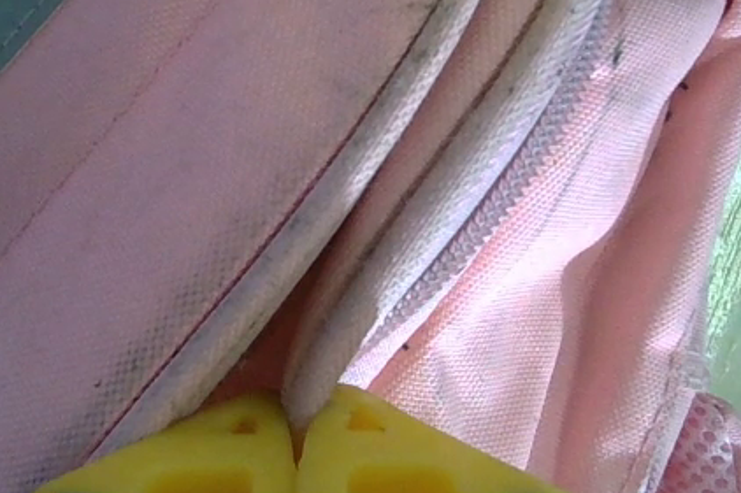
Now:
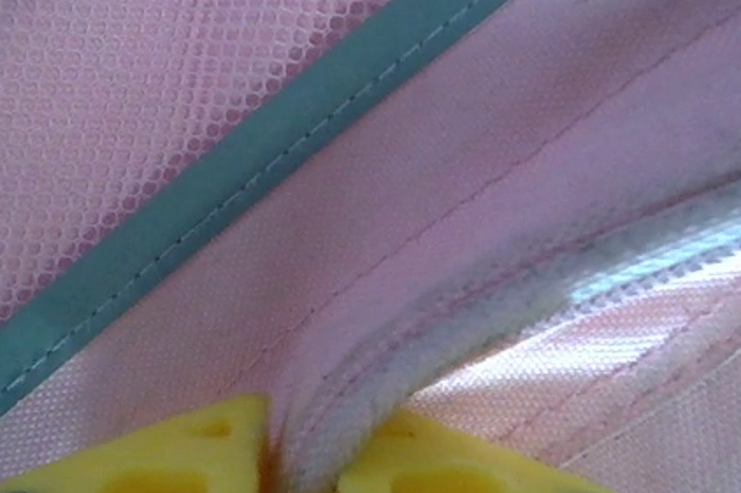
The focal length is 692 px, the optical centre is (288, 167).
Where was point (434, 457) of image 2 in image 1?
on the gripper
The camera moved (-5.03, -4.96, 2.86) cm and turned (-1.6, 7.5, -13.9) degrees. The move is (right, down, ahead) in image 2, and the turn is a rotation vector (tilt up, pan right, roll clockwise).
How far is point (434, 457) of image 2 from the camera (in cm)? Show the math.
In image 1: it moves with the camera, so can't triangulate
Estimated depth ≈ 7.1 cm
